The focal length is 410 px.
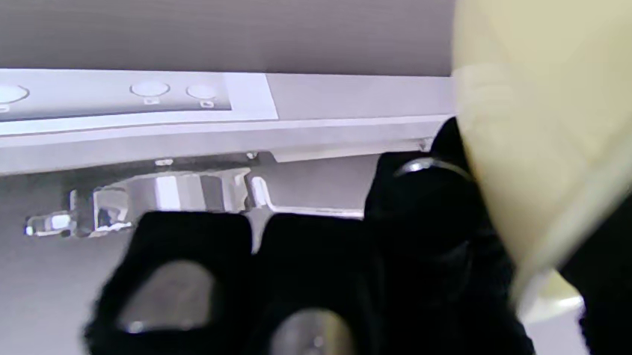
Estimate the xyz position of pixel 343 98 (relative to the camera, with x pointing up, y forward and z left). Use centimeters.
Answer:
(8.6, 43.5, -3.1)

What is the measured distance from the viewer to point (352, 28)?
0.373 m

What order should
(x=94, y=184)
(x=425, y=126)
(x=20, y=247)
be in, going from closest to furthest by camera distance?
(x=20, y=247) → (x=94, y=184) → (x=425, y=126)

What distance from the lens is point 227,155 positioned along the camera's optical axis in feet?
1.183

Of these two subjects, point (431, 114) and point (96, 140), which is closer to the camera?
point (96, 140)

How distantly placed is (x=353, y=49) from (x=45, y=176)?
28.3 cm

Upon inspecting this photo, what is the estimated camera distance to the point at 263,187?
35.6 centimetres

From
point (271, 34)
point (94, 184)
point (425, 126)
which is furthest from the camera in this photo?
point (425, 126)

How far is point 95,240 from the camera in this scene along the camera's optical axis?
302mm

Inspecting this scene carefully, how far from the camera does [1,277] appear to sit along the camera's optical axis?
27.7 centimetres

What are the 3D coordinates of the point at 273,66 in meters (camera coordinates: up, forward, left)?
(0.111, 0.409, 0.041)

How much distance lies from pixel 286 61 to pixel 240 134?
0.293 ft

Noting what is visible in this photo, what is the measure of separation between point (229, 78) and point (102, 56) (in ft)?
0.351

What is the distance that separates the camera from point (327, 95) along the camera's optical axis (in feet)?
1.413

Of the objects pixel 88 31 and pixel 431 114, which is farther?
pixel 431 114

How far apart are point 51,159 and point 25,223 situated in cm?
5.0

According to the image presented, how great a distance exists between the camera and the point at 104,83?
0.360 metres

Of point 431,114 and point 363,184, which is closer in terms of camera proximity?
point 363,184

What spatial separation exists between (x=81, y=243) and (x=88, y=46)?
0.497 ft

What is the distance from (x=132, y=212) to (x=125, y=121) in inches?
3.23

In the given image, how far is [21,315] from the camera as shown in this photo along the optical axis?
270 mm

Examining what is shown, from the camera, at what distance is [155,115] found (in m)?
0.361

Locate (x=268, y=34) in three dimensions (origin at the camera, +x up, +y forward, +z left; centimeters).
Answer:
(12.5, 35.8, 4.1)
